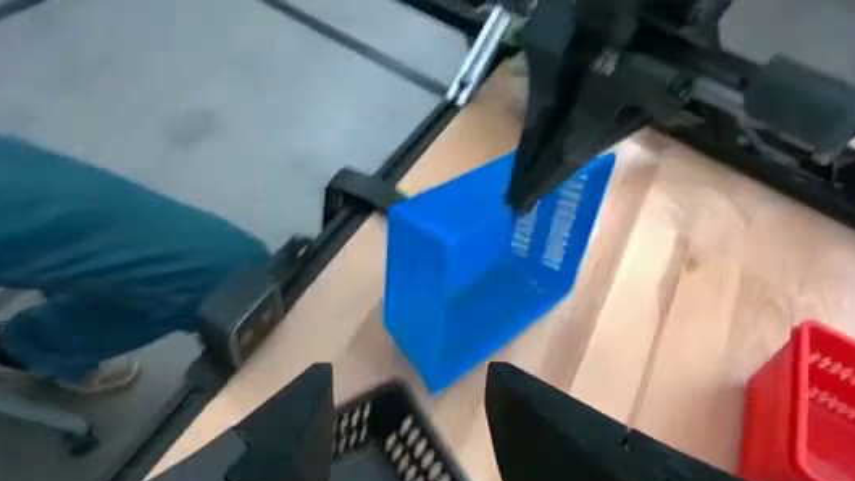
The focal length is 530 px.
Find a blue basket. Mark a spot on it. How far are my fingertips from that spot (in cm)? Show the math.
Where the fingertips would meet: pixel (414, 384), depth ≈ 10.9 cm
Blue basket: pixel (483, 263), depth ≈ 35.9 cm
Ahead = object depth − fingertip depth = 35.9 − 10.9 = 25.0 cm
Right of the fingertips ≈ 7.1 cm
Down from the fingertips ≈ -3.9 cm
Straight-line distance = √(ahead² + right² + down²) = √(25.0² + 7.1² + (-3.9)²) = 26.3 cm
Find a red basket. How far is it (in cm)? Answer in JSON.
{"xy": [805, 465], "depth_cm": 27.1}
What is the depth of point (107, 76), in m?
1.596
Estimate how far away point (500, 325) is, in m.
0.341
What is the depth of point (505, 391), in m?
0.094
